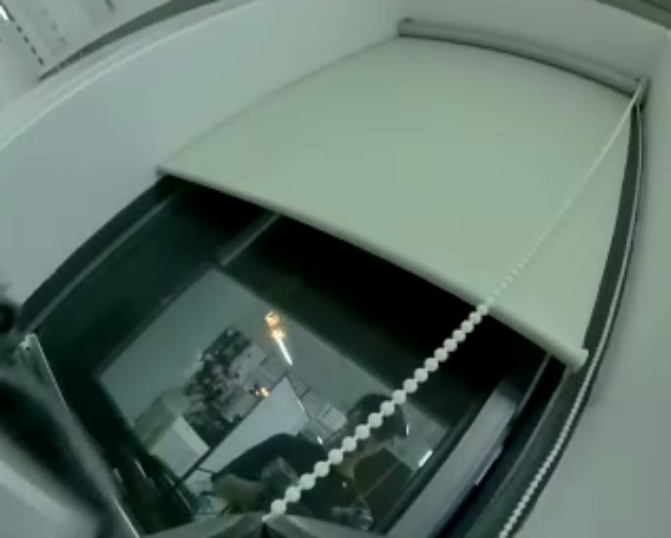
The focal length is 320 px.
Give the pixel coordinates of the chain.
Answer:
(430, 367)

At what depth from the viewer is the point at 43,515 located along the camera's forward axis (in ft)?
0.17

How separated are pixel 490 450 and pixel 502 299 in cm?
15.5

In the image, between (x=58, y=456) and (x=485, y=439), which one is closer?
(x=58, y=456)

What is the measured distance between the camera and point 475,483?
0.27 metres

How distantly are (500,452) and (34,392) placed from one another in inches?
15.28

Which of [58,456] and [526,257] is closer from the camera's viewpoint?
[58,456]

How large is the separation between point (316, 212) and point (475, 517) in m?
0.37

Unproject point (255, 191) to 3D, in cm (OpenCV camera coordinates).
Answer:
(-11.1, -11.3, 45.5)

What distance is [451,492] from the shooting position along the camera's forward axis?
26.0 centimetres

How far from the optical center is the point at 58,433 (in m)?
0.10

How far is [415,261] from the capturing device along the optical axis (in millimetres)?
370

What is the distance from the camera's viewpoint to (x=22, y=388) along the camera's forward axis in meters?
0.10

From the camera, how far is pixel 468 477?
26.9 centimetres

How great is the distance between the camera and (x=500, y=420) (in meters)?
0.31

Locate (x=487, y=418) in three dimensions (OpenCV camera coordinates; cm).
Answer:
(16.8, 14.8, 30.9)

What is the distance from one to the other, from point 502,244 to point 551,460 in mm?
241

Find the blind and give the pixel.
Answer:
[430, 168]

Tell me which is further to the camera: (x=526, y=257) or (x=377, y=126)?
(x=377, y=126)
